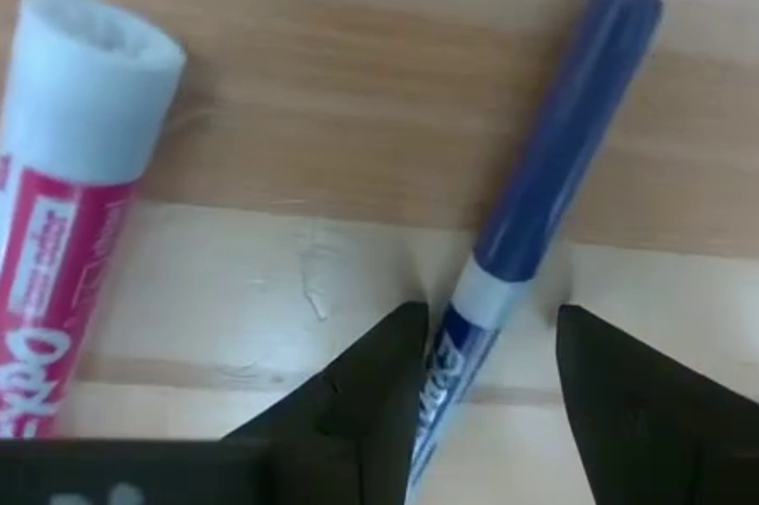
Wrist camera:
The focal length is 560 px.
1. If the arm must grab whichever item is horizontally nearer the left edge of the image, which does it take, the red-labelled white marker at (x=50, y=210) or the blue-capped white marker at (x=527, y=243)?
the red-labelled white marker
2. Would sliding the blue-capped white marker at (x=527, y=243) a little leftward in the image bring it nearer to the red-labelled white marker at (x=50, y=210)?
yes
